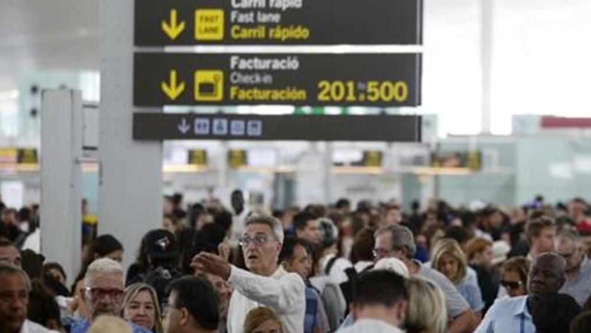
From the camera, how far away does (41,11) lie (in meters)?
30.7

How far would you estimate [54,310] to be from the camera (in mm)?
7492

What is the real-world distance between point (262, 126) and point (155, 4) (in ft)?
4.56

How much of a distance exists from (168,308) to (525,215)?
56.9 feet

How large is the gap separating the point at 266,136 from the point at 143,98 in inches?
43.7

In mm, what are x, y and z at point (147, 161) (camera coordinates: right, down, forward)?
(-1256, -42, 13389)

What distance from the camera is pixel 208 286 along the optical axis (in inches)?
265

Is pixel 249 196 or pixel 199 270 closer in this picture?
pixel 199 270

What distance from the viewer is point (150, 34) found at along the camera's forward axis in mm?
13314

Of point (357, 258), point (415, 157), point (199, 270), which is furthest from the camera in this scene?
point (415, 157)

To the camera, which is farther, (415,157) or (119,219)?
(415,157)

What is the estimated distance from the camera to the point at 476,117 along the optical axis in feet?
208

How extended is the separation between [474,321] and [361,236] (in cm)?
236

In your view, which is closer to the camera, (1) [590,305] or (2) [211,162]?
(1) [590,305]

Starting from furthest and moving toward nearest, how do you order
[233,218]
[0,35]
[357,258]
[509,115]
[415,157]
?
[509,115] → [415,157] → [0,35] → [233,218] → [357,258]

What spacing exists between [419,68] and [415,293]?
7.11 meters

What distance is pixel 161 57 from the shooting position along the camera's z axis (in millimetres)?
13298

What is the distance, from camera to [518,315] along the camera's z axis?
829 cm

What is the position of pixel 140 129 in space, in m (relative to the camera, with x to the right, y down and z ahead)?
(-1.31, -0.31, 13.31)

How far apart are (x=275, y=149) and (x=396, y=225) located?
32.7 m

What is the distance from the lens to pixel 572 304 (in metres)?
7.20

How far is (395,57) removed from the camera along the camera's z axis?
42.5 feet

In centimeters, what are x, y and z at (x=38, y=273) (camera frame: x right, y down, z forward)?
(-160, 66, 976)
